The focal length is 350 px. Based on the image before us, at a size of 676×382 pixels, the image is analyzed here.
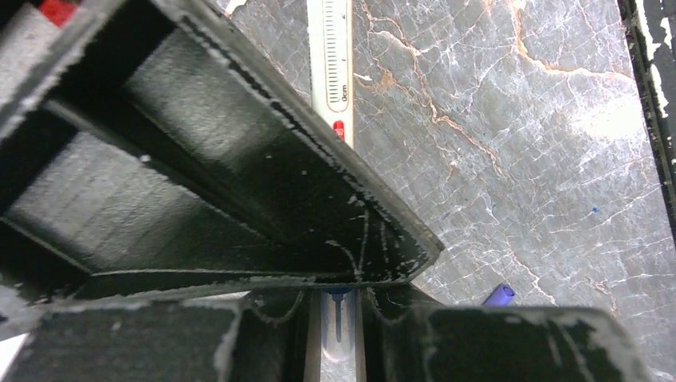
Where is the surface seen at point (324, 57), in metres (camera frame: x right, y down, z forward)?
(-0.005, -0.034, 0.086)

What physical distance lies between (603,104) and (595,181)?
48mm

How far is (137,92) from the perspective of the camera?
0.201 ft

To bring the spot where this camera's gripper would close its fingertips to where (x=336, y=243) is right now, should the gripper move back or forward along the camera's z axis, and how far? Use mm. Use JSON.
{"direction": "back", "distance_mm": 69}

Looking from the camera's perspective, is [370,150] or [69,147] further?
[370,150]

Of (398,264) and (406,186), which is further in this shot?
(406,186)

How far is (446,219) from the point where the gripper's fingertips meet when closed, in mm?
145

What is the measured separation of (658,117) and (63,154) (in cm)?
26.4

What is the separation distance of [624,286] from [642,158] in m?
0.087

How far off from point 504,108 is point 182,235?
8.48 inches

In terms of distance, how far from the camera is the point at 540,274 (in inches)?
9.85

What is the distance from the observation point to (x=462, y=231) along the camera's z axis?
0.266m

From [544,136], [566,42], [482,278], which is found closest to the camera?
[566,42]

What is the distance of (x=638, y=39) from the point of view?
0.185 metres

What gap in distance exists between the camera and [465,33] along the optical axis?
0.220 meters

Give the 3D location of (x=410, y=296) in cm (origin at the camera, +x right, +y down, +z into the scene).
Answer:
(1.5, 2.4, 7.8)

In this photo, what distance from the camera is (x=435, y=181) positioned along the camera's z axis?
0.859ft

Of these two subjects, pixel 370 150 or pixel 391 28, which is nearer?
pixel 391 28

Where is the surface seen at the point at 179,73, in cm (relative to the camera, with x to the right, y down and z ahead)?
(-2.9, -2.1, 6.1)

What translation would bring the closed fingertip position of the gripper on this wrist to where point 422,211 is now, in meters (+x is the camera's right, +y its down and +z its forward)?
(0.065, -0.003, 0.126)

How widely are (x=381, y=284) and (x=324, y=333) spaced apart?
0.039m

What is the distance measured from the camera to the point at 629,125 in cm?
19.8

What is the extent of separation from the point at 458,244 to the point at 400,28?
0.546 ft

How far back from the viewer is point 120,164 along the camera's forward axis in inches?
2.55

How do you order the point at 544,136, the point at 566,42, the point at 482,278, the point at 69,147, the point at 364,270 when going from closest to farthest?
the point at 69,147, the point at 364,270, the point at 566,42, the point at 544,136, the point at 482,278

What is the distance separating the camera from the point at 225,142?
2.67 inches

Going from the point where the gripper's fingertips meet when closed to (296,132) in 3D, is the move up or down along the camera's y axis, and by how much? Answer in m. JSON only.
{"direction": "up", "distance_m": 0.030}
